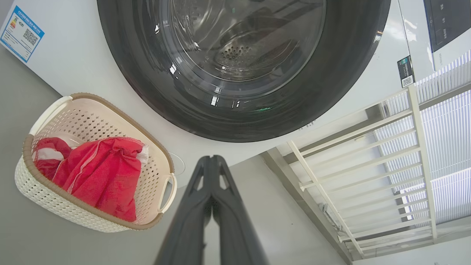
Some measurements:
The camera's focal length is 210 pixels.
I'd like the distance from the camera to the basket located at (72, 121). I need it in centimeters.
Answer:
46.4 cm
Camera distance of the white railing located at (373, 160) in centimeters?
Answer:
156.2 cm
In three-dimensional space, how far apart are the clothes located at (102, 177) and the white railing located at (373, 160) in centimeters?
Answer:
182.6 cm
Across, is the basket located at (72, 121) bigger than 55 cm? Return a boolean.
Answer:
false
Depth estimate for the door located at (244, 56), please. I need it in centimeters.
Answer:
44.9 cm
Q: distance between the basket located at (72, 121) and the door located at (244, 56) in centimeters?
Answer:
40.8 cm
